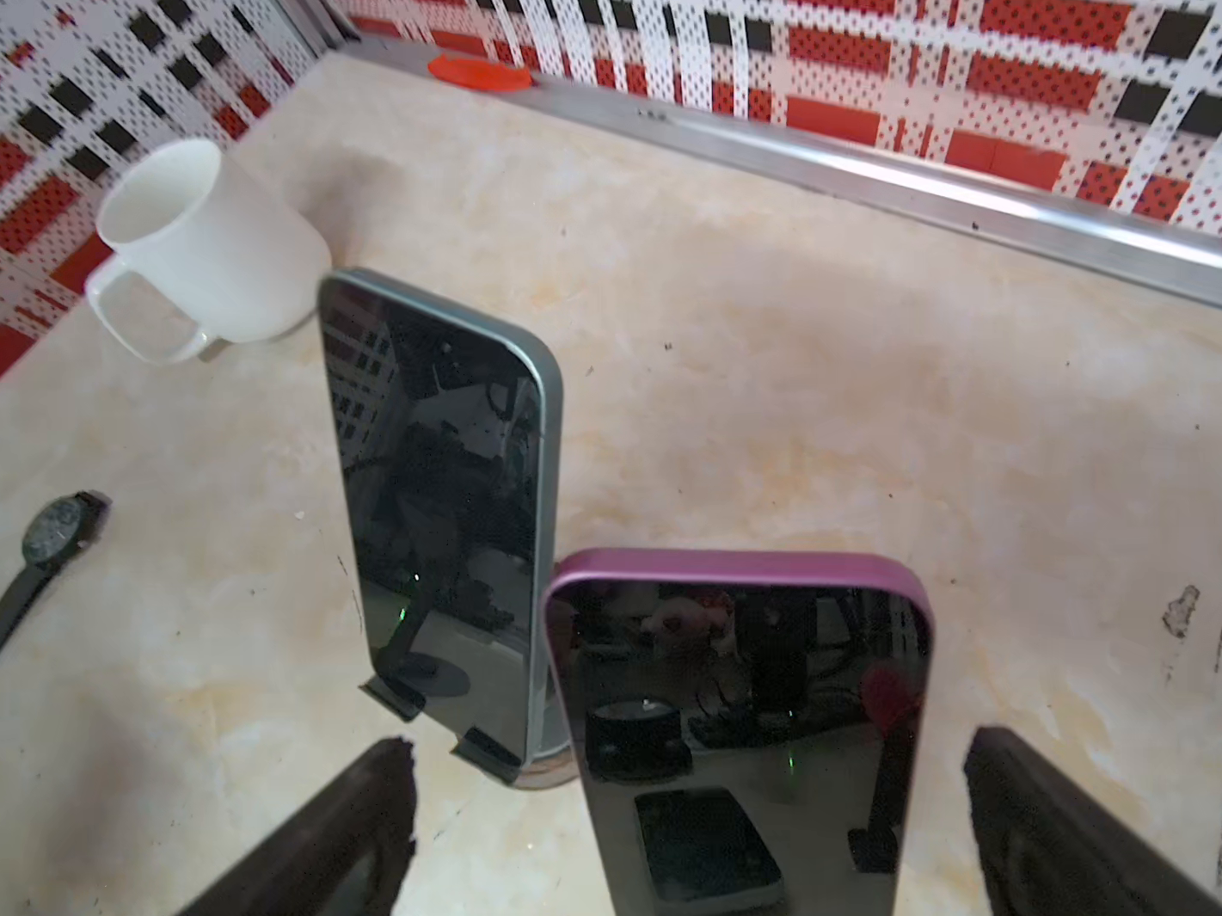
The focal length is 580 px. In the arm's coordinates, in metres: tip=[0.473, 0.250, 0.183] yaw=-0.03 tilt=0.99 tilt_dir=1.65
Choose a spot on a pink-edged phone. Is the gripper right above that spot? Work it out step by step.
Pink-edged phone: pixel (734, 665)
Where the gripper would land: (714, 791)
Gap right in the image ≈ 0.007 m
Gap up in the image ≈ 0.018 m
Image right, in the arm's axes = (cos(yaw), sin(yaw)) = (cos(-0.03), sin(-0.03)) = (1.000, -0.030)
Image up, in the arm's axes = (-sin(yaw), cos(yaw)) = (0.030, 1.000)
Move = gap right × image right + gap up × image up = 0.007 × (1.000, -0.030) + 0.018 × (0.030, 1.000) = (0.008, 0.018) m
New position = tip + move = (0.473, 0.250) + (0.008, 0.018) = (0.481, 0.268) m
Distance to move = √(0.008² + 0.018²) = 0.01970 m
Lined up (within 0.02 m)? 0.01970 < 0.02, so yes
